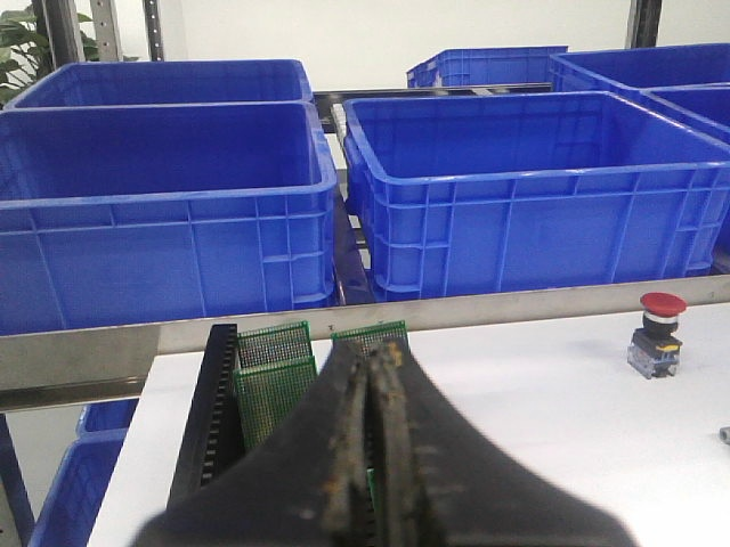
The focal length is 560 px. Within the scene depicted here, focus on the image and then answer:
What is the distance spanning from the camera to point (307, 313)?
610 mm

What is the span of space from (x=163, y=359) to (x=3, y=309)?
6.34 inches

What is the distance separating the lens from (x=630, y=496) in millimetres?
406

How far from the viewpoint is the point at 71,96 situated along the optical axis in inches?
38.52

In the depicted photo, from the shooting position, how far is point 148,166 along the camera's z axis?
2.676ft

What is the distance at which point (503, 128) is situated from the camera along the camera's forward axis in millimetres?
875

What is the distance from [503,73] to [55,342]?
1.597 m

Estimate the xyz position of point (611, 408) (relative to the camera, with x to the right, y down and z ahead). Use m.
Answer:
(0.218, 0.142, 0.500)

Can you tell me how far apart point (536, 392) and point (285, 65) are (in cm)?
78.8

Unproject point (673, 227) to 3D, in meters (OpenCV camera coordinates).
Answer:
(0.351, -0.024, 0.644)

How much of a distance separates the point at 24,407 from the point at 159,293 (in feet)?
0.661

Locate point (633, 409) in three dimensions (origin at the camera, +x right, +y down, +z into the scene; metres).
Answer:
(0.237, 0.143, 0.499)

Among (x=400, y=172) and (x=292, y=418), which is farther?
(x=400, y=172)

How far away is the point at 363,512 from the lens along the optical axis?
0.276 ft

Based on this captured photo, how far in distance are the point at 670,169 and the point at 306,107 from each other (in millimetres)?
465

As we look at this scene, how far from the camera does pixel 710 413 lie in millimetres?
491

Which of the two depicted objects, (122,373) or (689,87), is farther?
(689,87)

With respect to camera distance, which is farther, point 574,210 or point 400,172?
point 400,172

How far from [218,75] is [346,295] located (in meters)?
0.613

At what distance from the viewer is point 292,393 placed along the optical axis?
0.411 metres

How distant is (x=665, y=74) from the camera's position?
119.9cm

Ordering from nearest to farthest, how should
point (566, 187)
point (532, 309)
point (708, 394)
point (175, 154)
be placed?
point (708, 394)
point (566, 187)
point (532, 309)
point (175, 154)

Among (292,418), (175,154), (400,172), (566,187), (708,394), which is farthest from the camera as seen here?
(400,172)
